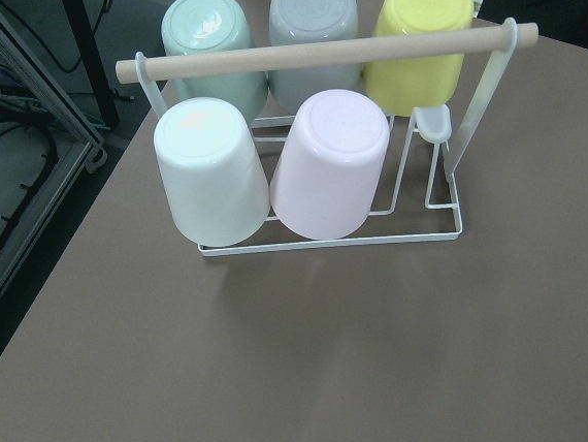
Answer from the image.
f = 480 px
For the surface at (482, 272) versus the cup rack at (352, 53), the deeper object is the surface at (482, 272).
The range from the camera to the surface at (99, 225) is 442 millimetres.
Seen from the camera, the surface at (370, 418) lies at a depth of 370 millimetres.
The surface at (505, 425) sits 363 millimetres from the camera.
Seen from the camera, the surface at (160, 100) lies at a depth of 318 millimetres.
A straight line from the surface at (505, 425) to the cup rack at (352, 53) would be 293 millimetres long.
